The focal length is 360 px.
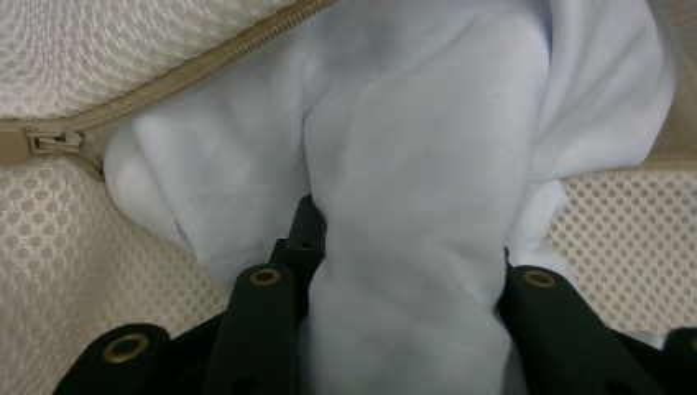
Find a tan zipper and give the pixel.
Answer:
(165, 88)

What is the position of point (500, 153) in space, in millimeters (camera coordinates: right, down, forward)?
(29, -8, 67)

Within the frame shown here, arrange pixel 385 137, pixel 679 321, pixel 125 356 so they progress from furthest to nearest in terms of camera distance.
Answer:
pixel 679 321
pixel 385 137
pixel 125 356

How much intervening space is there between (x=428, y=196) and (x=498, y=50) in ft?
0.11

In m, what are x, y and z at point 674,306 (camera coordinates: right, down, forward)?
(0.124, 0.042, 0.134)

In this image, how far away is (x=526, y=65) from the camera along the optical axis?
72mm

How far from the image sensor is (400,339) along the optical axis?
62 mm

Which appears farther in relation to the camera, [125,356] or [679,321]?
[679,321]

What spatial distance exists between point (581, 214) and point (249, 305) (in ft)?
0.44

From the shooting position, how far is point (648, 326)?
131 millimetres

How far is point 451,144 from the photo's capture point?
6.9 centimetres

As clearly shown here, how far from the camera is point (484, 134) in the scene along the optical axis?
68 millimetres

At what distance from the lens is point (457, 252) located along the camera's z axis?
6.5 centimetres

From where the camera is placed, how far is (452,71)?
0.239 ft

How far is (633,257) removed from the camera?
137mm

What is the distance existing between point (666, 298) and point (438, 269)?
5.10 inches

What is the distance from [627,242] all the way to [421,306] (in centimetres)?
12.2

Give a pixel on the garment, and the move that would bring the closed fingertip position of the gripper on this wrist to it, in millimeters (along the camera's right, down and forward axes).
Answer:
(411, 165), offset (2, -13, -41)

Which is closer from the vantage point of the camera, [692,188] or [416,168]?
[416,168]
